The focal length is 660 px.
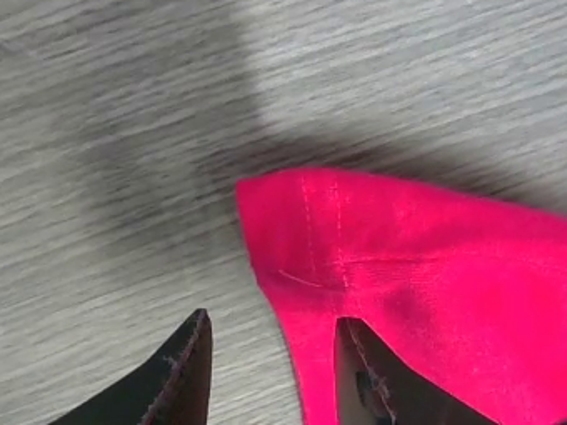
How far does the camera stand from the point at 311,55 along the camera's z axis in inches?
5.70

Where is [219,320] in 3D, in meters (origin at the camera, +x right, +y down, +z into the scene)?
(-0.017, 0.028, 0.169)

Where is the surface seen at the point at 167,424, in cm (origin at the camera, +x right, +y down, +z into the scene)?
(-1.6, 2.9, 8.7)

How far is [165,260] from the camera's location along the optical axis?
0.520ft

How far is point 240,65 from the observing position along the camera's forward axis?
0.468 feet

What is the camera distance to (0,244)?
148mm

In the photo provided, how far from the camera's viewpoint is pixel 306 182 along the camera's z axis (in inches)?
5.94

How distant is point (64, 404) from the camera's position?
0.169m

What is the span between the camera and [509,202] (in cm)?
17.2

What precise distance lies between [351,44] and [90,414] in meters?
0.096

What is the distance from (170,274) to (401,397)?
0.080 metres

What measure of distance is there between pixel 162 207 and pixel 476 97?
0.258ft

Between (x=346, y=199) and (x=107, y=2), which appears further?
(x=346, y=199)

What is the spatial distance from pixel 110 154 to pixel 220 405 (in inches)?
3.09

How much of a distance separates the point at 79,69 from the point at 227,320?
7.2cm

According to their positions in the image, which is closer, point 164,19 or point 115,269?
point 164,19

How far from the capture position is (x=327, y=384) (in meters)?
0.182

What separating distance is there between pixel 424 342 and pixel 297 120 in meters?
0.072

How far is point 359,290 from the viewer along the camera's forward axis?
0.167 metres

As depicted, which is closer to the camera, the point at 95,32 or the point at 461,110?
the point at 95,32

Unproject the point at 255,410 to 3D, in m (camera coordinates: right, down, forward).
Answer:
(-0.008, 0.057, 0.184)
